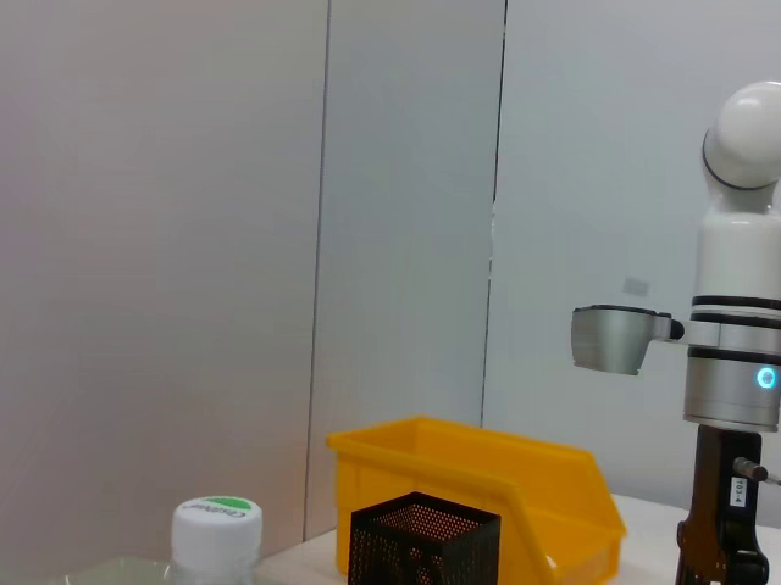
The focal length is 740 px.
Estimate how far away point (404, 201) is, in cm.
83.8
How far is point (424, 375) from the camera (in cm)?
90.9
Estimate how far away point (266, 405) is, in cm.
66.0
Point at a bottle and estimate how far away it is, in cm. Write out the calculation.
Location: (215, 530)
Edges: (172, 540), (260, 540)
Apparent size = 260 − 172 = 88 px
True size ≈ 3.1 cm
Depth = focal length × true size / apparent size = 740 × 3.1 / 88 = 26.1 cm
